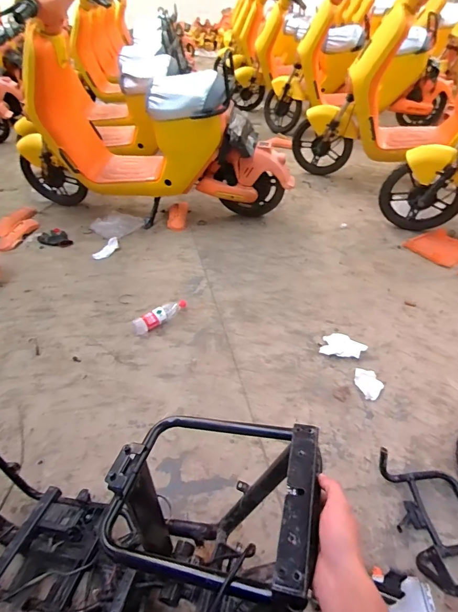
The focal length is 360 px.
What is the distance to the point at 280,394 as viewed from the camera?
1.089 meters

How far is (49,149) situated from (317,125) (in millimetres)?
1419

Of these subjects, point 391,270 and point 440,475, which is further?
point 391,270

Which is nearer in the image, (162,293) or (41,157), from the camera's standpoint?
(162,293)

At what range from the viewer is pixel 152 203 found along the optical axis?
183.1 centimetres

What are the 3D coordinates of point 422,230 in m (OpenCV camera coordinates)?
(0.946, -0.367, 1.759)

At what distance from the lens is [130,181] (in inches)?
65.26

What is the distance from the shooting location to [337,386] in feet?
3.702

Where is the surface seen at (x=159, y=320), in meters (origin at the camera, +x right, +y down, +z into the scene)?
(-0.248, 0.053, 1.275)

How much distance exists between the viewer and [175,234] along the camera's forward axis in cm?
176.8

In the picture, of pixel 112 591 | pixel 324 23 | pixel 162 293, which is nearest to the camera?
pixel 112 591

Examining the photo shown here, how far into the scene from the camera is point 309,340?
125.3 centimetres

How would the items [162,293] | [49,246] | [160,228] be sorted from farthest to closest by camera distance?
[160,228] > [49,246] > [162,293]

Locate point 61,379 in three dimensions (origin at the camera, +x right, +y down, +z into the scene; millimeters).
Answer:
(-528, 230, 1132)

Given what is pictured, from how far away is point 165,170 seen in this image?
5.453 ft

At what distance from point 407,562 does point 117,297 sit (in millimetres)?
1191

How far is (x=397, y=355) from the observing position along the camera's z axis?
1183mm

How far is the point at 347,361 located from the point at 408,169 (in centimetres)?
95.8

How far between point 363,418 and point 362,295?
553 millimetres

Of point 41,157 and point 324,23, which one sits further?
point 324,23

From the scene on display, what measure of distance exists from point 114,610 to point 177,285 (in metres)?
1.042

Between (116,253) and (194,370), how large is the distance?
0.720 metres

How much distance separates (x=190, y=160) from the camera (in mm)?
1627
